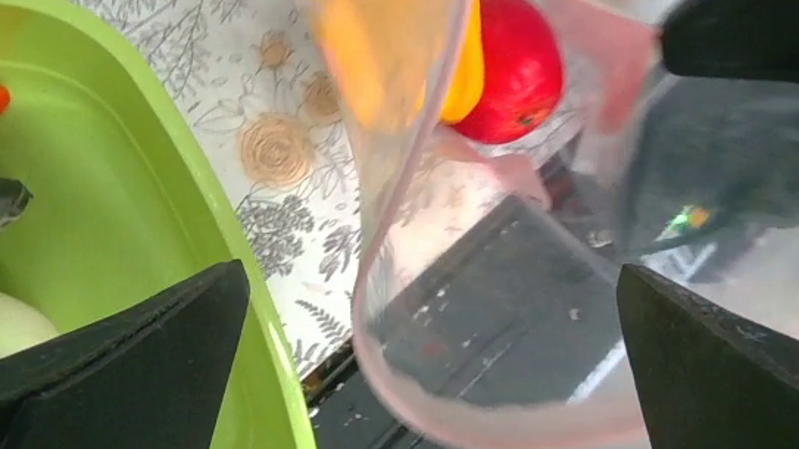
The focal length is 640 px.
When adding a border on one side to centre the lime-green tray located at (130,224), which side is left without a border, right or left?
Right
Would a leftward sideways sweep of the gripper, in the camera's view, be the direction that could clip the red apple?
No
